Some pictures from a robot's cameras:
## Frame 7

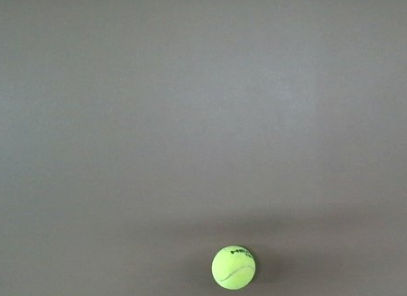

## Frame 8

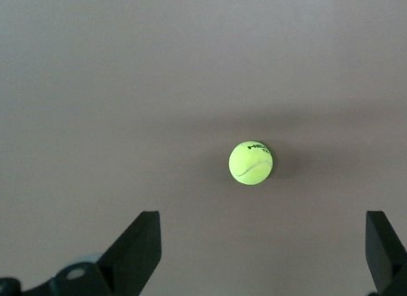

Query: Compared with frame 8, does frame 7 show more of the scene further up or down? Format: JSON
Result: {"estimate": "up"}
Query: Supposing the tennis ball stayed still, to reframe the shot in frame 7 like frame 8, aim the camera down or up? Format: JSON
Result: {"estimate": "down"}
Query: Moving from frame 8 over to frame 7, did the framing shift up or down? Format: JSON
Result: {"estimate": "up"}
